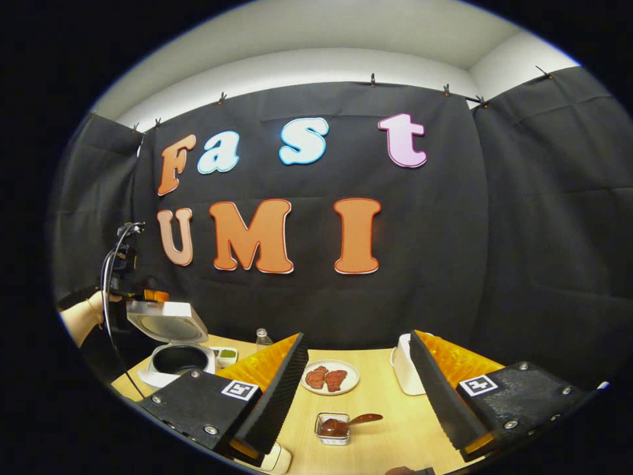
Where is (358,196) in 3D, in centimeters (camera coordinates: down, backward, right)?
(-16.7, -71.8, 14.5)

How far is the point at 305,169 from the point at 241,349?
33.67 inches

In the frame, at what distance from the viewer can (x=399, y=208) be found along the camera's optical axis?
697mm

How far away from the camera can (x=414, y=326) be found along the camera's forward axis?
71.1 cm

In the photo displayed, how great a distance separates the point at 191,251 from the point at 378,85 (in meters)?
1.180

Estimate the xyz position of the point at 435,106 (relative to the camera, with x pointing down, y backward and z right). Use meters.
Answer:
(-0.680, -0.646, 0.491)

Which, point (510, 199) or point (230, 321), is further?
point (230, 321)

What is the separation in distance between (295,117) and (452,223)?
78.5cm

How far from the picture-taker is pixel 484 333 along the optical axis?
1.854ft

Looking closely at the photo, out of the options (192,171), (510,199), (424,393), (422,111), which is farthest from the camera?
(192,171)

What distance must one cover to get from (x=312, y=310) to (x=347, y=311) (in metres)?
0.136

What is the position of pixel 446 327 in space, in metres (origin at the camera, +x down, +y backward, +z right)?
(0.441, -0.688, 0.535)

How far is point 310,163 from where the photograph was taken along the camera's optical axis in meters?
0.723

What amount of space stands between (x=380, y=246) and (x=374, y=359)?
0.478 m

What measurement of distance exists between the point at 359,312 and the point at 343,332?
0.126 metres

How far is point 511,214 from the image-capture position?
51.8 cm

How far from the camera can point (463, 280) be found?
664mm

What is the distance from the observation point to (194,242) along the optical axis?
2.755 ft

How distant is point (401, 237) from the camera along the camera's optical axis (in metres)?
0.701

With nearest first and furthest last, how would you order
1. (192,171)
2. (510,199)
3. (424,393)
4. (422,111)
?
(424,393) < (510,199) < (422,111) < (192,171)

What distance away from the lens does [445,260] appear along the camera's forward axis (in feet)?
2.217

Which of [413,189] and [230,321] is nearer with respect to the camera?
[413,189]

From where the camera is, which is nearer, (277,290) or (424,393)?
(424,393)
